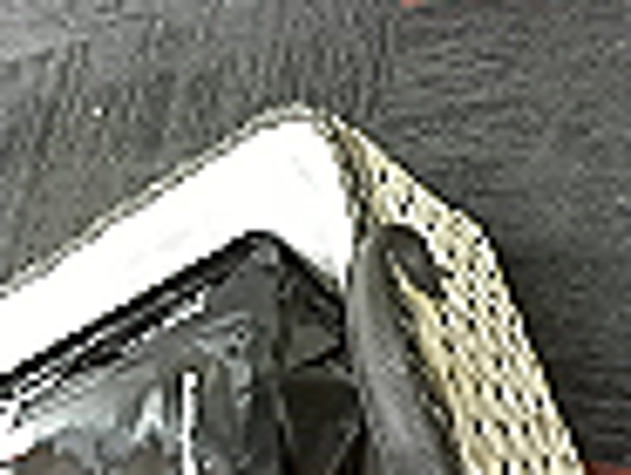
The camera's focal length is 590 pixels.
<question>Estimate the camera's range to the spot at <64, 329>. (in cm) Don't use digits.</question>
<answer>thirty-six centimetres</answer>
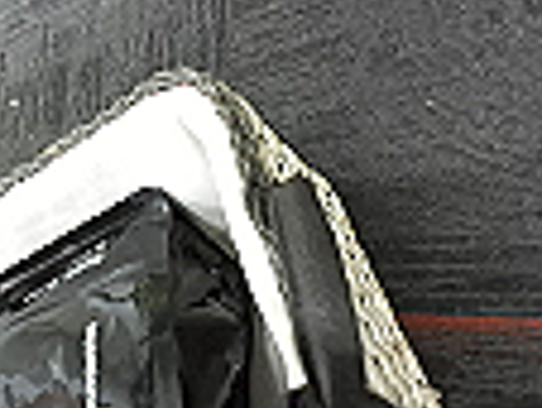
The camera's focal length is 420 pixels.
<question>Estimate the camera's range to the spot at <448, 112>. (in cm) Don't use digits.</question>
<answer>thirty centimetres</answer>
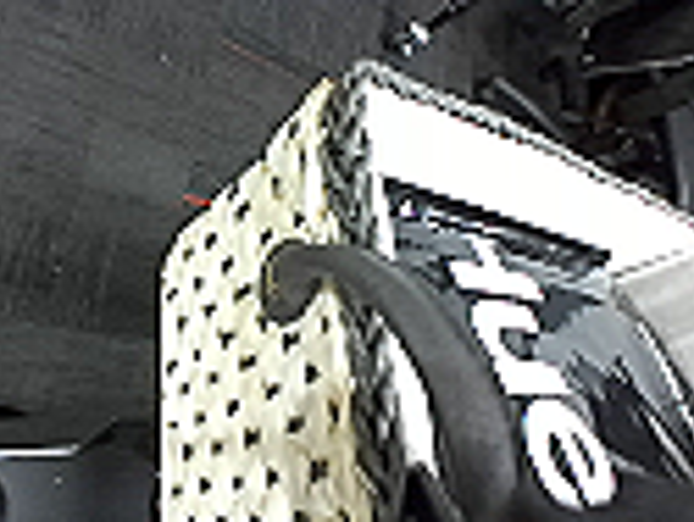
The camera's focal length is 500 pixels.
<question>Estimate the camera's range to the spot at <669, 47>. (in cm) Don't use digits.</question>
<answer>one hundred five centimetres</answer>
